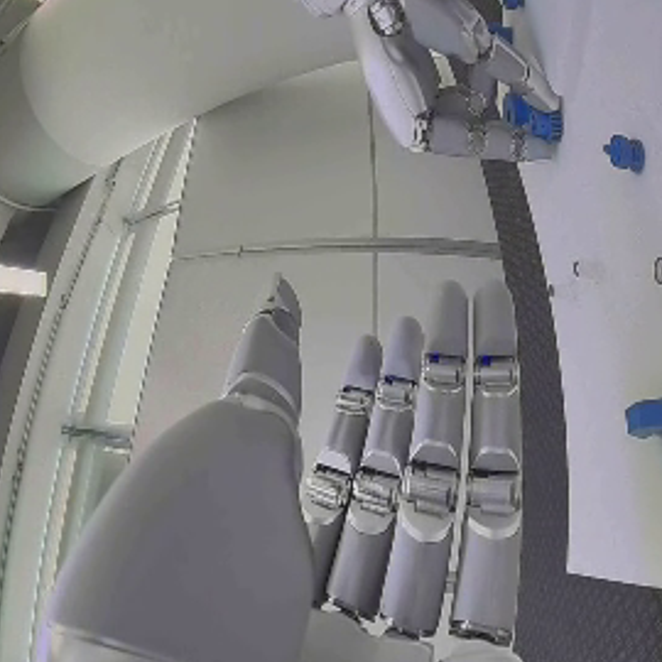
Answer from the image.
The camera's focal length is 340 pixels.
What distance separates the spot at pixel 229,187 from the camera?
Approx. 112.0 centimeters
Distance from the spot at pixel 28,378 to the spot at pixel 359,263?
Approx. 143.7 centimeters
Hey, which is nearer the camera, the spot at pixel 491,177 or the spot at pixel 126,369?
The spot at pixel 491,177
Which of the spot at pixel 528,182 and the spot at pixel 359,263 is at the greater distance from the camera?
The spot at pixel 359,263
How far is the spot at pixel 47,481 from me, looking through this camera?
Approx. 113.1 centimeters
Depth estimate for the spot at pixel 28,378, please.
Approx. 106.9 centimeters
